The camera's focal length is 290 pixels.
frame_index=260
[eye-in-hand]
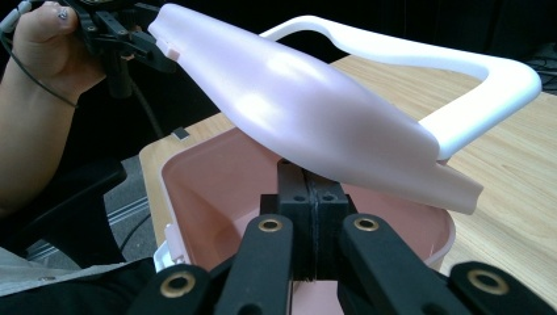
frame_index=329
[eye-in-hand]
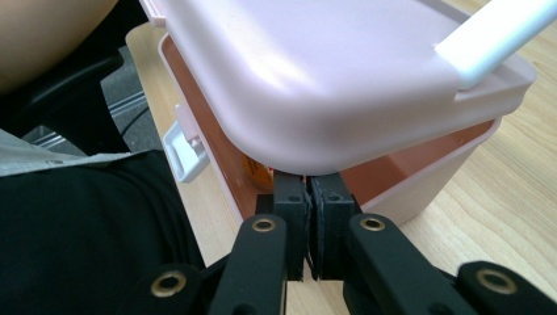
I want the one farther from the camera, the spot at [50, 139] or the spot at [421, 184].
The spot at [50, 139] is the farther one.
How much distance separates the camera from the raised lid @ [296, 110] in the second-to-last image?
Around 81 millimetres.
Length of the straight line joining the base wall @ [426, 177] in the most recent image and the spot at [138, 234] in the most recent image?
Looks like 267 millimetres.
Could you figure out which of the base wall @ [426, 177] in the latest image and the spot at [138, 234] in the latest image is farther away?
The spot at [138, 234] in the latest image lies farther out.
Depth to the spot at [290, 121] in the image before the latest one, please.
The spot at [290, 121] in the image before the latest one sits about 82 millimetres away.
